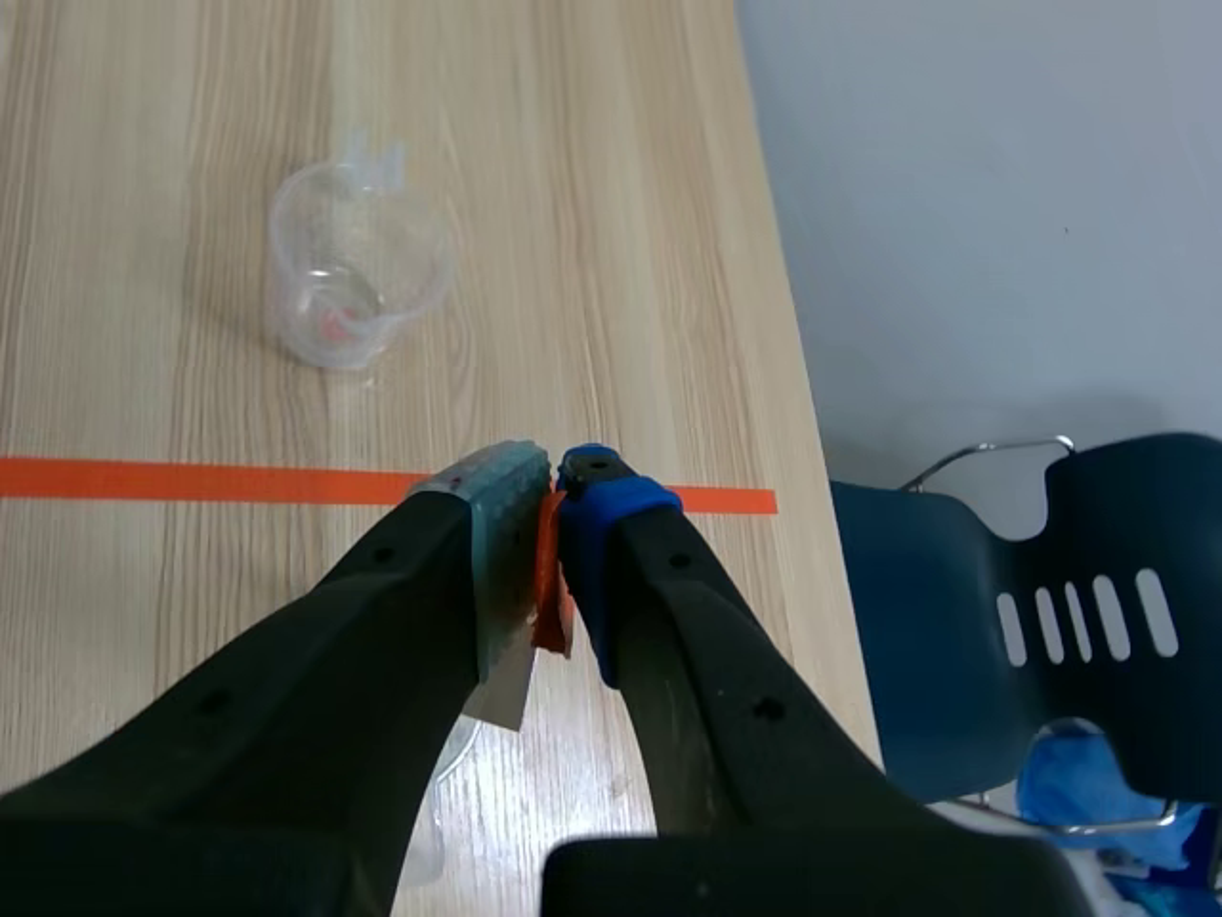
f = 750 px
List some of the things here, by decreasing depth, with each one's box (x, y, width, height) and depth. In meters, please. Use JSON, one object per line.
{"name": "blue plastic bag", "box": [1016, 734, 185, 137], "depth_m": 1.339}
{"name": "dark blue plastic chair", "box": [832, 434, 390, 370], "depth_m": 1.155}
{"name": "clear plastic cup", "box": [267, 162, 186, 209], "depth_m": 0.469}
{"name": "orange tape strip", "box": [0, 457, 777, 59], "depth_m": 0.348}

